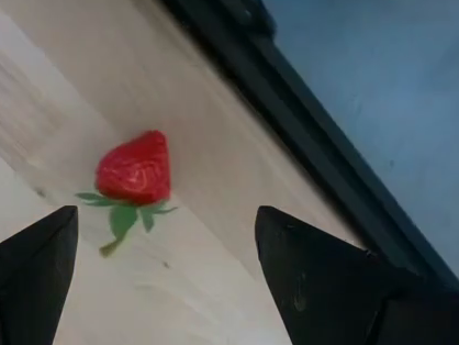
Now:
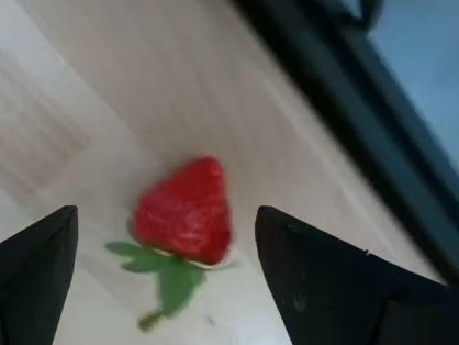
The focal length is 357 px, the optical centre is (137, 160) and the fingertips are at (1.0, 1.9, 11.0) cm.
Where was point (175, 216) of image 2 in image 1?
[127, 169]
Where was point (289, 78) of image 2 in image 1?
[217, 73]
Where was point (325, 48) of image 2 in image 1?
[240, 50]
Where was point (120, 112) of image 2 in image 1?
[88, 98]
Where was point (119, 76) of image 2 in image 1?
[87, 71]
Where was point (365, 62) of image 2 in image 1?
[272, 61]
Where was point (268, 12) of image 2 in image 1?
[195, 24]
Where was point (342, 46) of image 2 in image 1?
[252, 48]
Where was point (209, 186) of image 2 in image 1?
[154, 150]
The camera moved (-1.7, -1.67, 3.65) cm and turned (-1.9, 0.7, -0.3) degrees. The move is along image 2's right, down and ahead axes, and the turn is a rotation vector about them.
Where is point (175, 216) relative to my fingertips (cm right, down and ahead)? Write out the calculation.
In image 1: (127, 169)
Lens distortion: small
With the camera's turn undone = (127, 169) rotated by (1.9, -0.7, 0.3) degrees = (123, 157)
Parallax in y = 157 - 216 = -59 px
Pixels from centre = 157 - 160 = -3 px
Depth = (focal length * move down - pixels from centre * move ahead) / parallax = (357 * (-1.67) - (-3) * 3.65) / (-59) = (-596.19 - (-10.95)) / (-59) = -585.24 / (-59) = 9.9 cm
Right of the camera = (x - centre x) * depth / focal length = (175 - 137) * 9.9 / 357 = 1.1 cm
Down from the camera = (y - centre y) * depth / focal length = (216 - 160) * 9.9 / 357 = 1.6 cm
Offset = (right, down, depth) - fingertips = (1.1, 1.6, 9.9) - (1.0, 1.9, 11.0) = (0.1, -0.3, -1.1) cm
Would the fingertips close on that exact spot? yes
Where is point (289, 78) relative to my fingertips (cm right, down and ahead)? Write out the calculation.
In image 1: (217, 73)
Lens distortion: small
With the camera's turn undone = (217, 73) rotated by (1.9, -0.7, 0.3) degrees = (214, 61)
Parallax in x = 214 - 289 = -75 px
Pixels from centre = 214 - 137 = 77 px
Depth = (focal length * move right - pixels from centre * move ahead) / parallax = (357 * (-1.7) - 77 * 3.65) / (-75) = (-606.9 - 281.05) / (-75) = -887.95 / (-75) = 11.8 cm
Right of the camera = (x - centre x) * depth / focal length = (289 - 137) * 11.8 / 357 = 5.0 cm
Down from the camera = (y - centre y) * depth / focal length = (78 - 160) * 11.8 / 357 = -2.7 cm
Offset = (right, down, depth) - fingertips = (5.0, -2.7, 11.8) - (1.0, 1.9, 11.0) = (4.0, -4.6, 0.8) cm
Would the fingertips close on that exact spot? no
